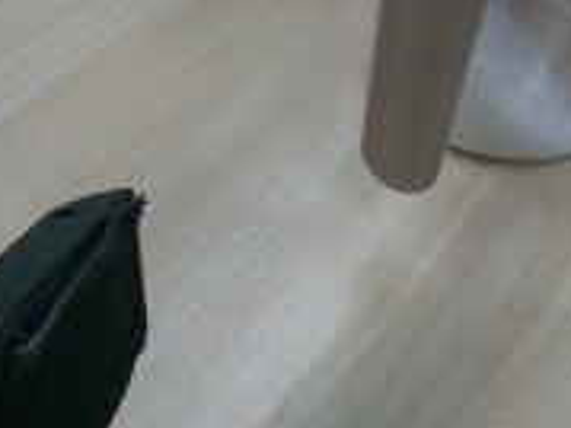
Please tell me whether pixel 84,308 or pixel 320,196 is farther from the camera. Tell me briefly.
Pixel 320,196 is further.
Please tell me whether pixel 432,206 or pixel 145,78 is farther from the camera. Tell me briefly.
Pixel 145,78 is further.
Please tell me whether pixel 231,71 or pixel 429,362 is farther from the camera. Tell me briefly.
Pixel 231,71 is further.
